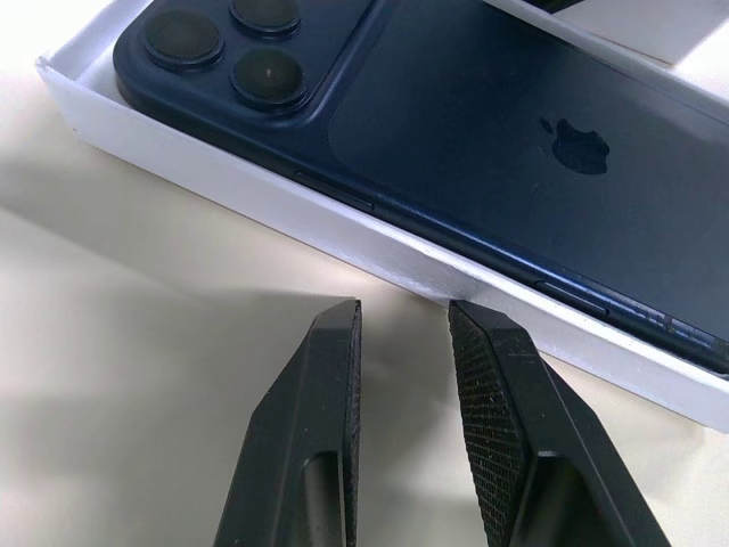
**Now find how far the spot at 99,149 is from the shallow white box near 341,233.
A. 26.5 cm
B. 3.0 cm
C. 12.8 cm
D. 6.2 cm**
D

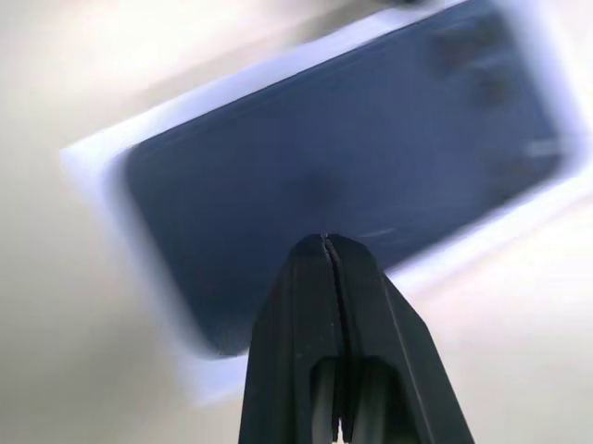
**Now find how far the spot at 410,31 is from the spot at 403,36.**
0.3 cm

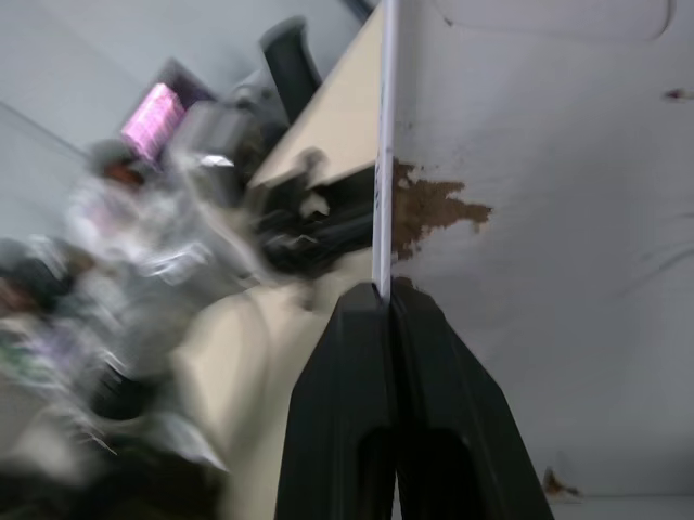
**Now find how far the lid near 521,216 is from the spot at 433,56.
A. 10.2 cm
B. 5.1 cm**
B

